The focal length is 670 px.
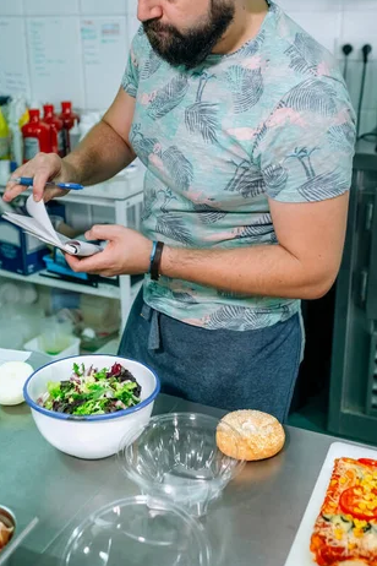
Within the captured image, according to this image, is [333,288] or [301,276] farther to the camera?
[333,288]

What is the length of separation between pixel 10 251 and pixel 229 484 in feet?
6.45

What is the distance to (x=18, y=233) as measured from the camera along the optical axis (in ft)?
8.85

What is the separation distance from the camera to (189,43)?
1.21 m

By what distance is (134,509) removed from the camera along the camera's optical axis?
960mm

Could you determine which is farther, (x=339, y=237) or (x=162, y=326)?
(x=162, y=326)

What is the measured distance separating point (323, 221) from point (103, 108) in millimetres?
1889

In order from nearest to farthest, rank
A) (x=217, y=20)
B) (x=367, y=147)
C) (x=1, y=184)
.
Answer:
(x=217, y=20) → (x=367, y=147) → (x=1, y=184)

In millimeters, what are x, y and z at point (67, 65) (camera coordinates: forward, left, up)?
(2866, 522, 940)

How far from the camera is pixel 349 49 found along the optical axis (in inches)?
95.3

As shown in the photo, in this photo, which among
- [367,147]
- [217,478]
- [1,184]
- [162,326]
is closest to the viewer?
[217,478]

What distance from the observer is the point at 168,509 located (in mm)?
954

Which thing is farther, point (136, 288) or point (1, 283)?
point (1, 283)

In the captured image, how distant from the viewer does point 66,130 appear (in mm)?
2762

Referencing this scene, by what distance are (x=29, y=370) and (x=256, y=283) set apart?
0.46 metres

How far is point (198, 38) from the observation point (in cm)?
120

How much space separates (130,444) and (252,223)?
1.73 feet

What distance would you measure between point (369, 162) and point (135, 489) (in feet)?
4.72

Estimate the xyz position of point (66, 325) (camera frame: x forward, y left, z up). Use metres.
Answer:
(2.88, 0.52, -0.18)

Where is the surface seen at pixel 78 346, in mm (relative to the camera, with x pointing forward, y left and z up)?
(2769, 450, -259)

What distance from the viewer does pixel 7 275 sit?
9.29 ft

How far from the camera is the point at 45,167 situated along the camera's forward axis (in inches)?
55.4

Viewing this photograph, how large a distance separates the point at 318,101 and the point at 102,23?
1822mm
